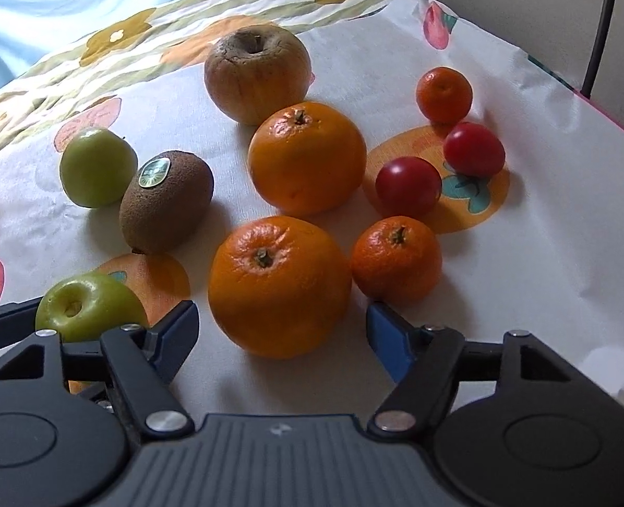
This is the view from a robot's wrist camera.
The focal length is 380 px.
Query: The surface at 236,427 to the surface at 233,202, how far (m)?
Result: Roughly 0.179 m.
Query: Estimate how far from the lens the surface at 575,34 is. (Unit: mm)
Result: Looks like 532 mm.
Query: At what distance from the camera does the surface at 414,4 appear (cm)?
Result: The surface at 414,4 sits about 31.5 cm away.
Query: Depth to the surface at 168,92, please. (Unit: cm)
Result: Its depth is about 32.1 cm.
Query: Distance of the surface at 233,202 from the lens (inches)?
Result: It's about 8.8 in away.
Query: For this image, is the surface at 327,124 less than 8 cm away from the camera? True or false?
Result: False
